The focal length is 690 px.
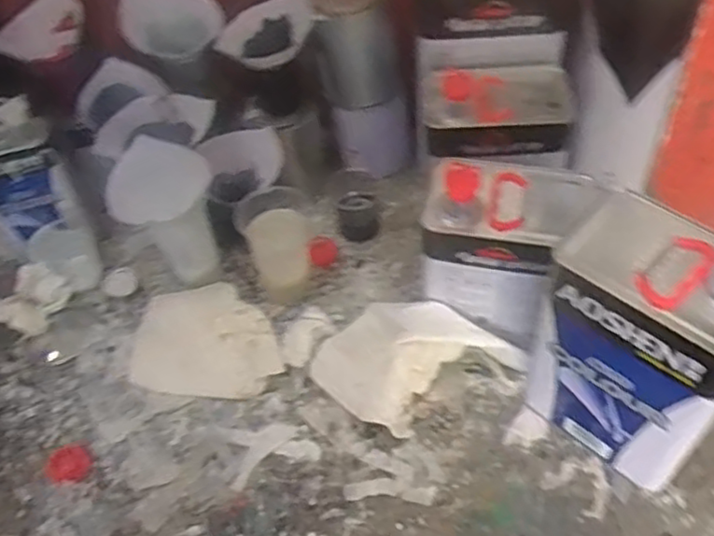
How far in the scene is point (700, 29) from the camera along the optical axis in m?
0.82

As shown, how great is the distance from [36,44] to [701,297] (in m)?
0.81

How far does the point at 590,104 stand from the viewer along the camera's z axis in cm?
82.6

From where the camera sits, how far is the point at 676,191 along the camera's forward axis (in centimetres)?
102.4

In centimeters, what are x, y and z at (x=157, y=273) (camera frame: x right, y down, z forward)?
(-26.6, 0.7, 91.9)

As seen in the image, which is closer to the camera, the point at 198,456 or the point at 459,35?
the point at 198,456

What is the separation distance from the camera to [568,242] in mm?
568

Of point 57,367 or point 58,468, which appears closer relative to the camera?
point 58,468

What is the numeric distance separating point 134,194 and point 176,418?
0.841ft

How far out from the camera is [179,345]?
2.733 feet

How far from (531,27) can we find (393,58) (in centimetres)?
19.6

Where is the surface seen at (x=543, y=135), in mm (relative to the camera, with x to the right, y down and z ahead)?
(219, -155, 810)

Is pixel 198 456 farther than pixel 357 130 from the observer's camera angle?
No

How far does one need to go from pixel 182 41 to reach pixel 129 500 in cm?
53.8

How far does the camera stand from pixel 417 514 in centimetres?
70.5

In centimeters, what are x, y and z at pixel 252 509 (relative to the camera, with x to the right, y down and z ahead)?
(-10.8, 24.9, 71.4)

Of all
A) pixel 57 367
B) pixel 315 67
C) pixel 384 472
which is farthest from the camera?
pixel 315 67

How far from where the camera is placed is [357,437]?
752 millimetres

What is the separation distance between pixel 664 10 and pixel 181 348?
669 mm

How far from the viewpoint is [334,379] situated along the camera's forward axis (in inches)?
29.83

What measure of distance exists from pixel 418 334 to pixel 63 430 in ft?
1.36

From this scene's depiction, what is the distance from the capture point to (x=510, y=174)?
2.416ft

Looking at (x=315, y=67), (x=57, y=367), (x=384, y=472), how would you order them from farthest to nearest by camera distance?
(x=315, y=67), (x=57, y=367), (x=384, y=472)
